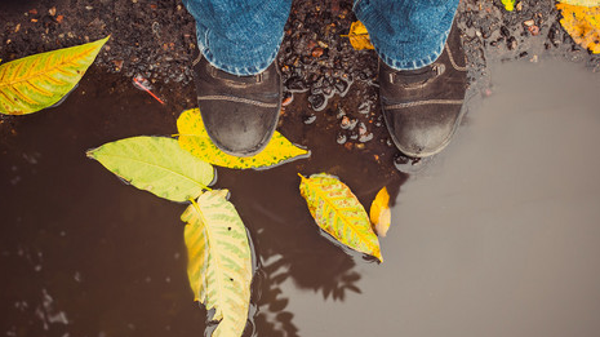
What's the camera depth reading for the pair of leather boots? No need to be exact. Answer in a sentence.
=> The scene depth at the pair of leather boots is 69 centimeters.
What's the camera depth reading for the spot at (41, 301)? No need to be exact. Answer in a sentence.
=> The scene depth at the spot at (41, 301) is 73 centimeters.
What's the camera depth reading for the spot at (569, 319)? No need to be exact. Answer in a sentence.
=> The scene depth at the spot at (569, 319) is 72 centimeters.
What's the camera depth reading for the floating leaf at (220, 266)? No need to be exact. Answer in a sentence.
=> The scene depth at the floating leaf at (220, 266) is 69 centimeters.
